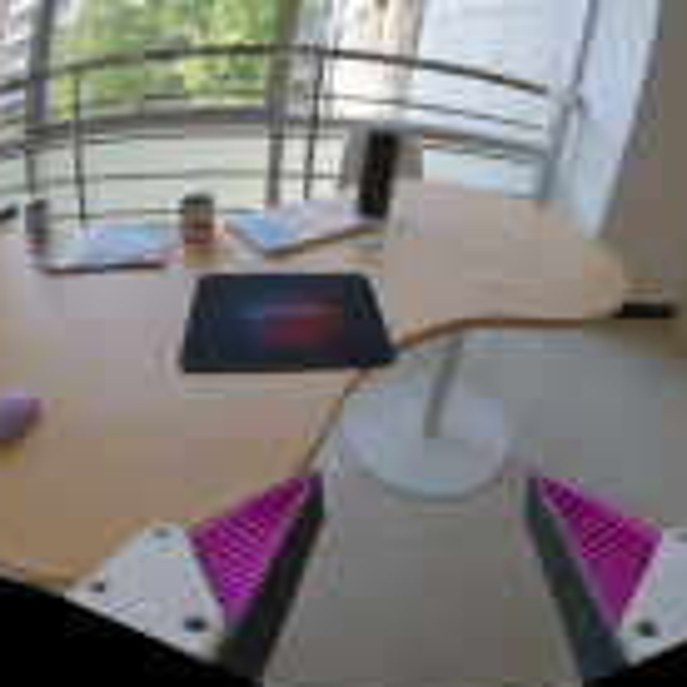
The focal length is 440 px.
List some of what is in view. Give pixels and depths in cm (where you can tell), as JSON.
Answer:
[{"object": "dark mouse mat", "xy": [291, 316], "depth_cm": 66.5}, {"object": "cup", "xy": [201, 221], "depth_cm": 80.8}, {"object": "small light purple mouse", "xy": [12, 415]}, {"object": "wooden table", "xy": [465, 261], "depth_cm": 87.8}]

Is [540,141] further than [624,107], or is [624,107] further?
[540,141]

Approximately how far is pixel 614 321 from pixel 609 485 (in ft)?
4.229

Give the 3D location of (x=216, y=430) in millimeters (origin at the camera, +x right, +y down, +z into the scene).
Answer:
(-148, 99, 479)

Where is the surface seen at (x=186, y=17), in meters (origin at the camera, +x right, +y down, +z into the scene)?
(-0.869, -1.542, 1.568)

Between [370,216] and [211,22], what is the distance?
156.1cm

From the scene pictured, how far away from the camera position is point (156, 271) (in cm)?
74.3

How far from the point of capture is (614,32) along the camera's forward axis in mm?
1458

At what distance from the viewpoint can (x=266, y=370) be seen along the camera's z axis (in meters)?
0.565

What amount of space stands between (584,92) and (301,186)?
5.353ft

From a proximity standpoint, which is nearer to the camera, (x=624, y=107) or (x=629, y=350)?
(x=624, y=107)

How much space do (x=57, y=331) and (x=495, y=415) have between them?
1415mm

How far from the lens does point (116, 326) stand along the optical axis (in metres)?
0.610

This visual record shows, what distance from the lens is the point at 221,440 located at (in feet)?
1.537

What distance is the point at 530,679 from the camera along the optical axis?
793 millimetres

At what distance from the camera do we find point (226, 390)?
530mm

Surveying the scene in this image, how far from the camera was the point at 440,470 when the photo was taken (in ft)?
4.341
